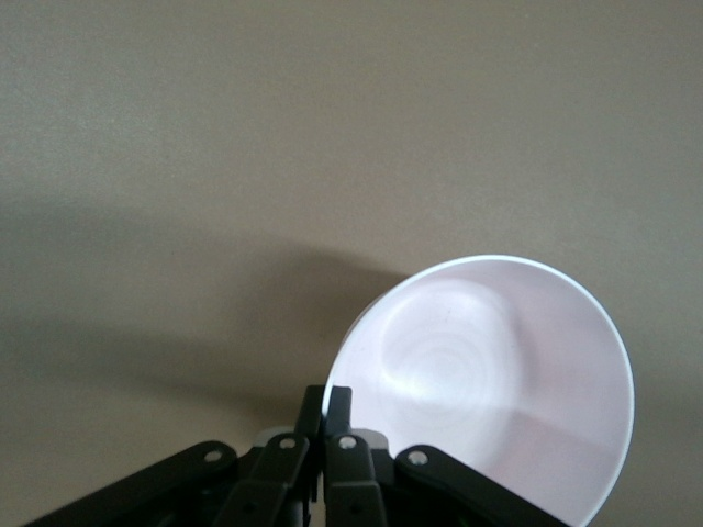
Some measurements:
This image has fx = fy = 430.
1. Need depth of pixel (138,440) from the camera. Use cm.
23.5 cm
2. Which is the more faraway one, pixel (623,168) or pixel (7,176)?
pixel (623,168)
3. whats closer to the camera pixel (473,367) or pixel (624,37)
pixel (473,367)
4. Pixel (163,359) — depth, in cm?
23.2 cm
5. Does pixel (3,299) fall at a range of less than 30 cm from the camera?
yes
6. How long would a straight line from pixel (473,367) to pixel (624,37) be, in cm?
21.5 cm
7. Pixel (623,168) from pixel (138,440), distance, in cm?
32.4 cm
